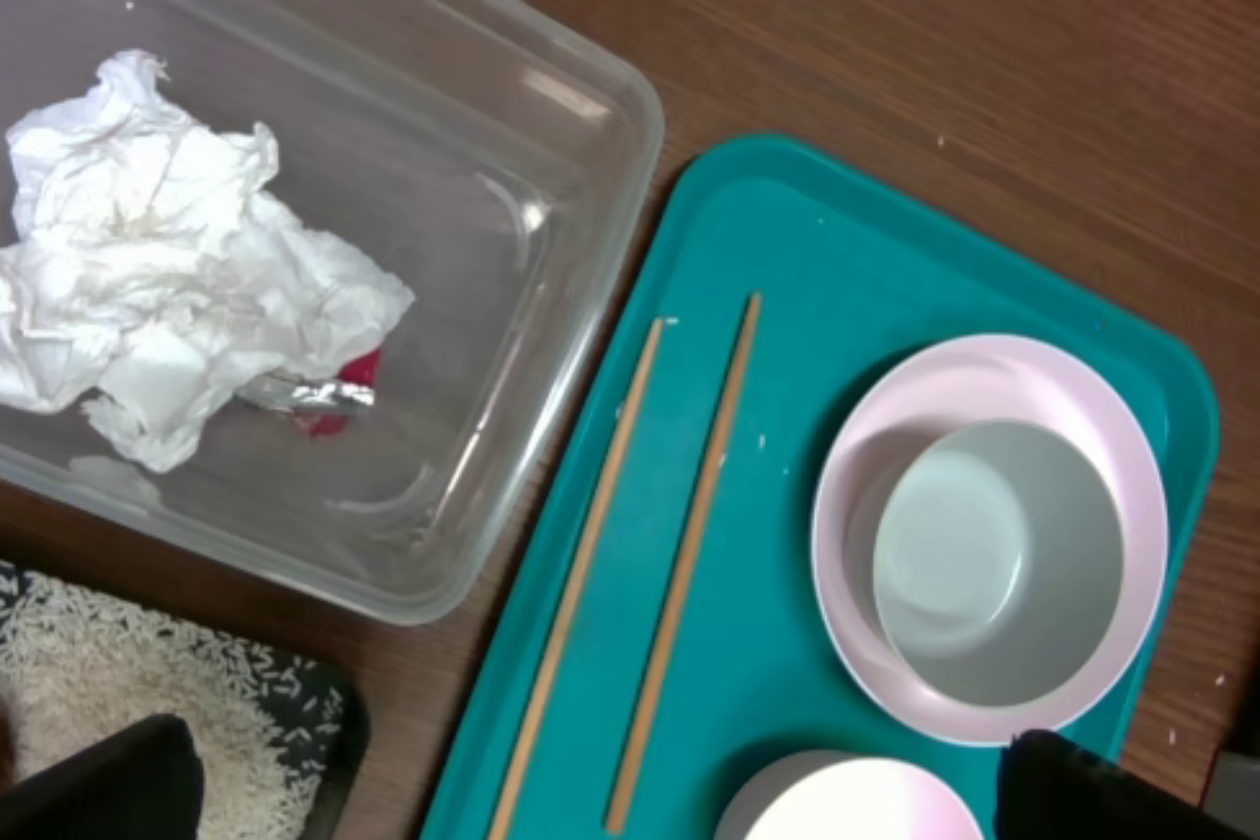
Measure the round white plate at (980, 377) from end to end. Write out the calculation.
Physical span ≈ 18.6 cm
Opposite edges: (989, 336), (989, 743)
Span in the image = 743 - 336 = 407 px
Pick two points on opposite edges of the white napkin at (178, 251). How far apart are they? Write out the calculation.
Physical span ≈ 11.5 cm
Opposite edges: (7, 403), (277, 164)
Span in the image = sqrt((277 - 7)^2 + (403 - 164)^2) = 361 px
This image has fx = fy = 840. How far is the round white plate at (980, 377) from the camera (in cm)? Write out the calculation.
Distance from the camera = focal length * physical span / span in the image = 840 * 18.6 / 407 = 38.4 cm
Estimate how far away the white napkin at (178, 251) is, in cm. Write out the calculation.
Distance from the camera = focal length * physical span / span in the image = 840 * 11.5 / 361 = 26.8 cm
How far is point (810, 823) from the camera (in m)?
0.365
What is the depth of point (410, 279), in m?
0.340
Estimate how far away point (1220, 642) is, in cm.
42.9
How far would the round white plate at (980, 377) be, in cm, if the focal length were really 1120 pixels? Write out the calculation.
Distance from the camera = focal length * physical span / span in the image = 1120 * 18.6 / 407 = 51.2 cm
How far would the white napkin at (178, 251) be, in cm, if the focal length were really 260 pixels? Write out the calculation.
Distance from the camera = focal length * physical span / span in the image = 260 * 11.5 / 361 = 8.3 cm
